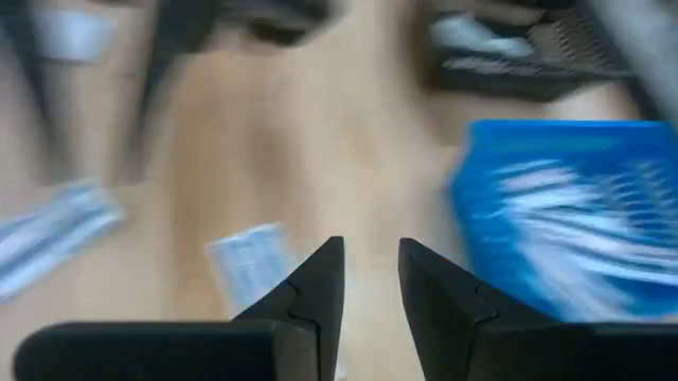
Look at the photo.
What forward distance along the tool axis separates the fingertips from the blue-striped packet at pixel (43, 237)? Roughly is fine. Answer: 6 cm
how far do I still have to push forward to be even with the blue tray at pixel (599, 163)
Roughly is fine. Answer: 15 cm
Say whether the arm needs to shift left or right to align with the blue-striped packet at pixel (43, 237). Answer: left
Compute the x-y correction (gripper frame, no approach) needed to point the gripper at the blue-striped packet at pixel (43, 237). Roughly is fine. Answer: left: 16 cm, down: 3 cm
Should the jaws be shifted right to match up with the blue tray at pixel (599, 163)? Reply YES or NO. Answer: YES
